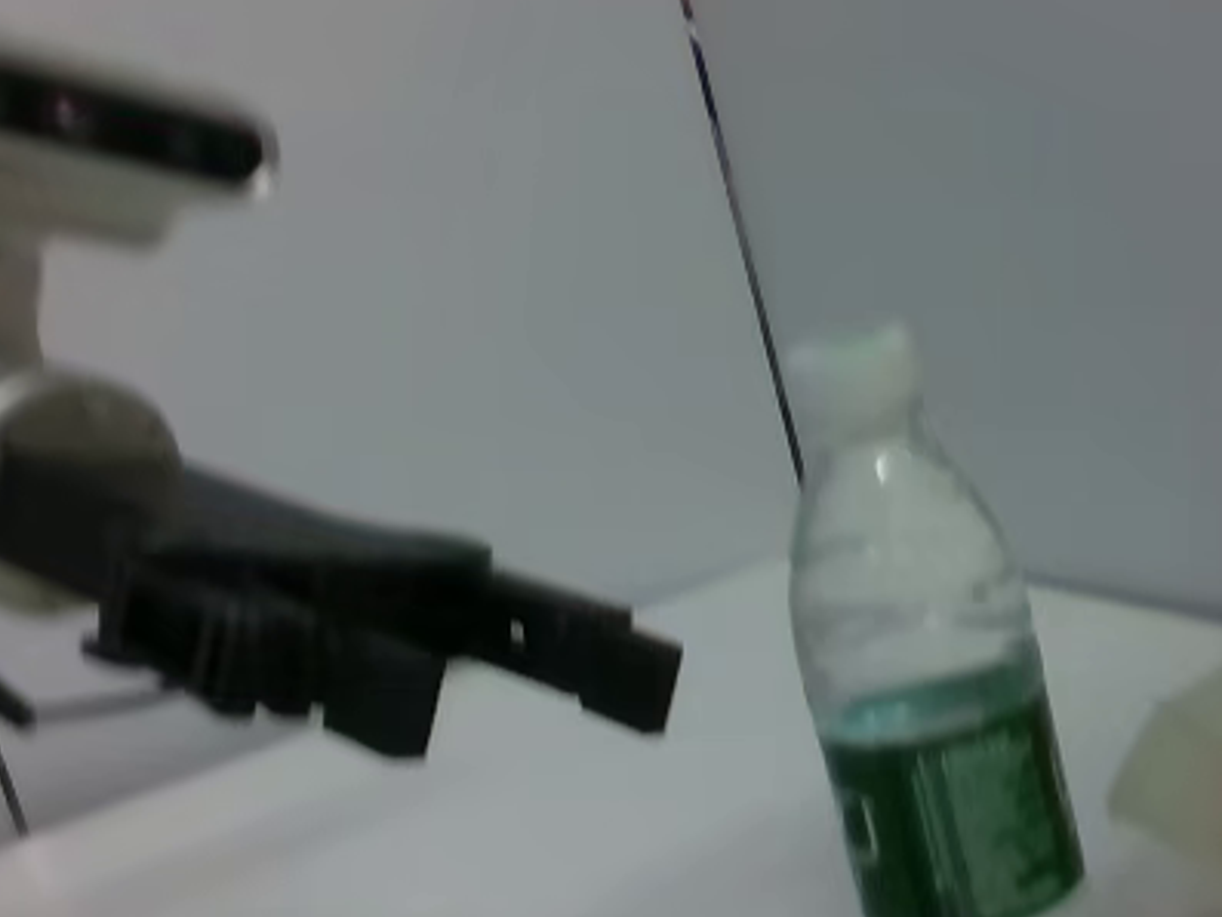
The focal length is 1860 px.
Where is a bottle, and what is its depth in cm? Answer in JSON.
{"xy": [909, 601], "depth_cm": 43.9}
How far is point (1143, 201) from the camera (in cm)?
69.1
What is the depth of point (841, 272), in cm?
88.4
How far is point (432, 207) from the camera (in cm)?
87.1
